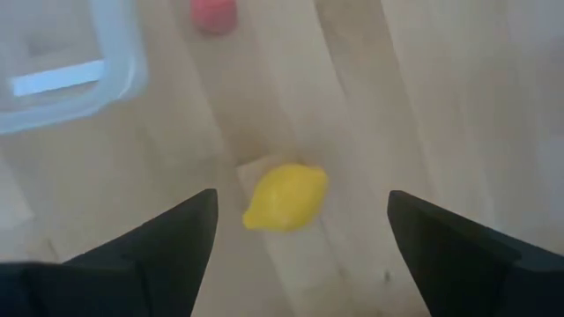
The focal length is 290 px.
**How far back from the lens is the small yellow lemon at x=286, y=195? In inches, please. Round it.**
7 inches

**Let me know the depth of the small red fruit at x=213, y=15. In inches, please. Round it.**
7 inches

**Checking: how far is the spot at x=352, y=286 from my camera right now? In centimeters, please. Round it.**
23 centimeters

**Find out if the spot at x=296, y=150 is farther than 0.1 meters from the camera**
yes

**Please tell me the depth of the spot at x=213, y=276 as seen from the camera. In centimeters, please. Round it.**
21 centimeters

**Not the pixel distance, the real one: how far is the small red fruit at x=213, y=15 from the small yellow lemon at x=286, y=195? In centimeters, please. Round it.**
13 centimeters

